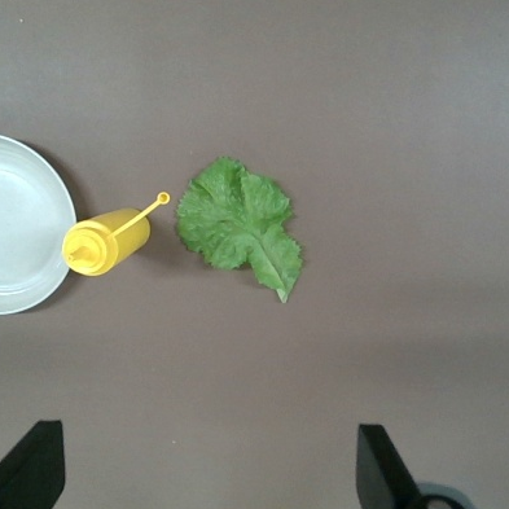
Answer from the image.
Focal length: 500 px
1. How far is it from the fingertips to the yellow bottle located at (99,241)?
Approx. 280 millimetres.
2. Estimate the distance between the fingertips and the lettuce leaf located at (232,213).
Approx. 394 millimetres.
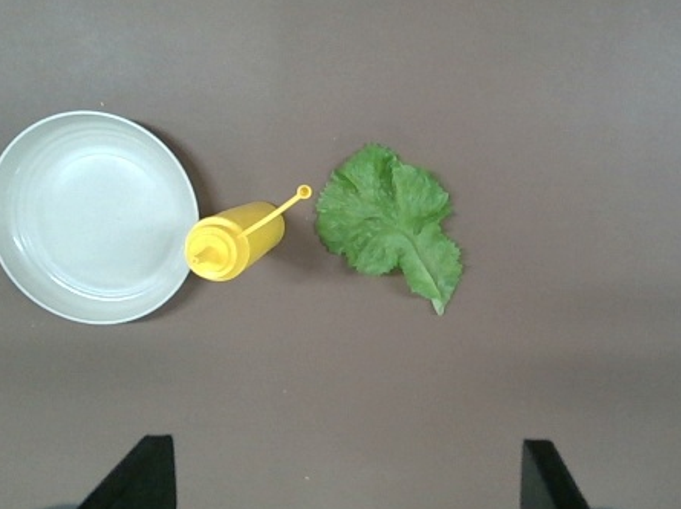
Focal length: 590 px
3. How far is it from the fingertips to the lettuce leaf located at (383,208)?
Approx. 394 millimetres.
